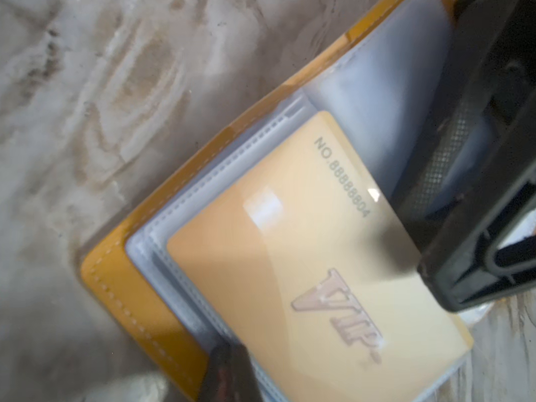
the beige-gold credit card width	5.3 cm
the beige-gold credit card longest dimension	8.1 cm
the beige-gold credit card distance from lens	9.0 cm
range the beige-gold credit card at pixel <299, 255> to the orange-yellow stitched card holder at pixel <111, 276>	4.9 cm
